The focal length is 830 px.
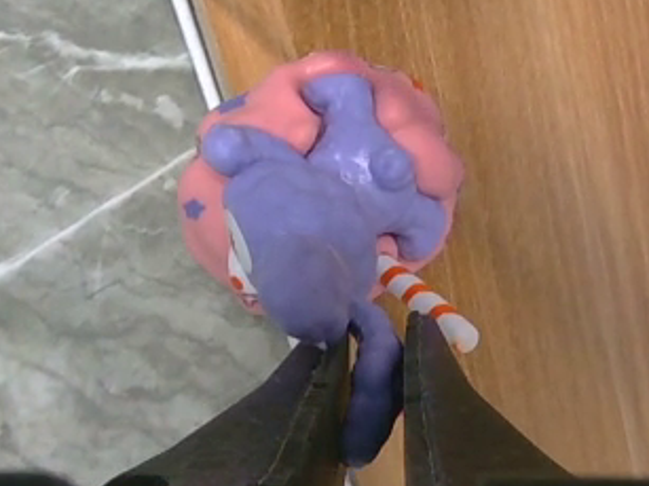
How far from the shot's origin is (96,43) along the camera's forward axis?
20.7cm

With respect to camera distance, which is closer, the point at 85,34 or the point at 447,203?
the point at 447,203

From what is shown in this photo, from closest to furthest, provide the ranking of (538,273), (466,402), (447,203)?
(466,402), (447,203), (538,273)

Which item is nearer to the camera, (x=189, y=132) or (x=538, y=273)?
(x=189, y=132)

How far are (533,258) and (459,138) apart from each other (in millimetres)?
47

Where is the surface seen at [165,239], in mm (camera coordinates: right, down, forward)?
(-41, -1, 222)

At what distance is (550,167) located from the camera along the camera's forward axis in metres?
0.25

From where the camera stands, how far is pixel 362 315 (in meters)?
0.14

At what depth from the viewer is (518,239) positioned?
249 mm

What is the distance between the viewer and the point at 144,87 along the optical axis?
0.700ft

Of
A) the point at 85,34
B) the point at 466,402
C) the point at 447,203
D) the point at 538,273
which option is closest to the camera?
the point at 466,402

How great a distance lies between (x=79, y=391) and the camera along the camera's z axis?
21.9 cm

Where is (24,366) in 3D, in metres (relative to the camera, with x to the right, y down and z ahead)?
(-0.074, 0.031, 0.213)

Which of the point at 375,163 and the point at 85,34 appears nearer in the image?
the point at 375,163

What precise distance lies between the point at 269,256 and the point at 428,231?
4.3 centimetres

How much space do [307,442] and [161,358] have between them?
0.14 meters

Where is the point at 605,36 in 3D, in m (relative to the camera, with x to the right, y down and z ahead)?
(0.087, -0.064, 0.249)

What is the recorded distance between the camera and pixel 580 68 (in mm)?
247

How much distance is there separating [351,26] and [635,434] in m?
0.17

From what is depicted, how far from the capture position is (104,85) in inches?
8.26

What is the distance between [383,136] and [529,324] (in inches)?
4.24

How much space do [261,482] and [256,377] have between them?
16.2 cm

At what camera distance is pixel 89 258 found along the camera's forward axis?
0.706 ft
